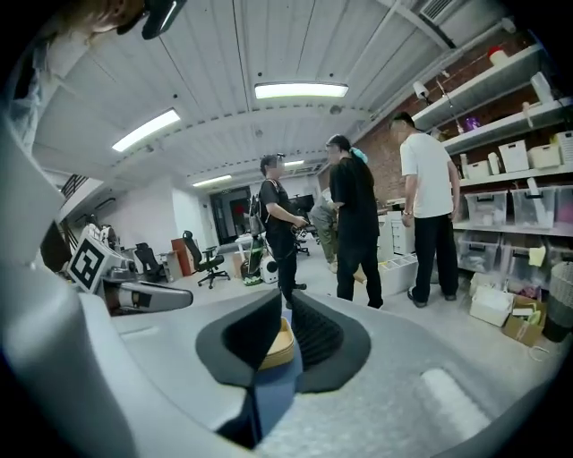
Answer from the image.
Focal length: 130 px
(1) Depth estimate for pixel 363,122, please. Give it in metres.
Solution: Roughly 2.36 metres from the viewpoint.
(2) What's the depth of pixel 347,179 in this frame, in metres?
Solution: Roughly 0.82 metres from the viewpoint.
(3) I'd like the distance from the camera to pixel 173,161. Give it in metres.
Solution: Estimated at 2.53 metres.
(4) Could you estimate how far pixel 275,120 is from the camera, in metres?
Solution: 2.14 metres or so.
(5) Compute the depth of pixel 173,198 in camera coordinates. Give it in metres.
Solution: Somewhere near 2.98 metres.
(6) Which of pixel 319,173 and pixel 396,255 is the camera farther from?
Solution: The more distant is pixel 319,173.
